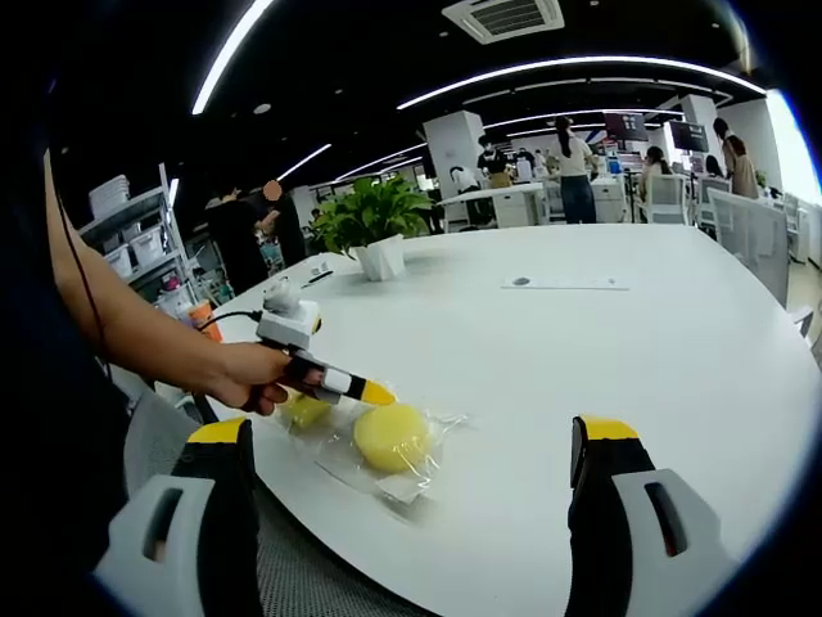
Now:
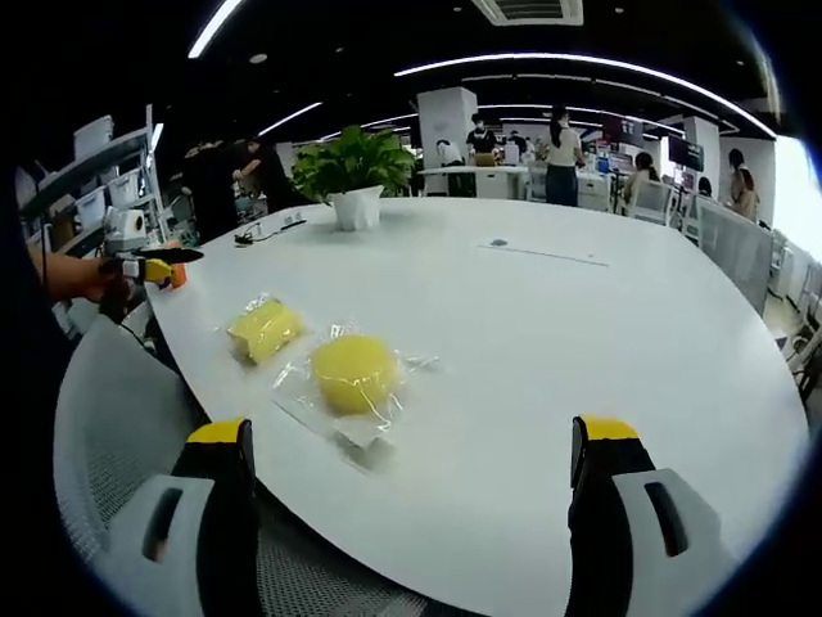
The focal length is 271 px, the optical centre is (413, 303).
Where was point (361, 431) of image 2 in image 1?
[403, 489]
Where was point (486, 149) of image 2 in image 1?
[498, 169]
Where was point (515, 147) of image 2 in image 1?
[526, 162]
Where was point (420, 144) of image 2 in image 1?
[434, 173]
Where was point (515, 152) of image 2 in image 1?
[527, 167]
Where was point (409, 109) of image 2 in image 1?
[417, 140]
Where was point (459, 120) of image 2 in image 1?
[467, 144]
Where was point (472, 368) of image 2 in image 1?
[501, 422]
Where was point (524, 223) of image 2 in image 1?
[545, 251]
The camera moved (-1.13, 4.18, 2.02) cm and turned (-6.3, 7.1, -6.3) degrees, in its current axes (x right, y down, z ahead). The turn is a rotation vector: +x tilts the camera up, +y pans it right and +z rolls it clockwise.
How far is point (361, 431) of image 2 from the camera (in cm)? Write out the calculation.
Same point in image 1: (403, 489)
Lens distortion: too large to triangulate
Depth ~ 20.1 cm
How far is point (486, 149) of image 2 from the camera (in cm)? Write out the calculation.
Same point in image 1: (498, 169)
Lens distortion: too large to triangulate
Depth ~ 358.1 cm
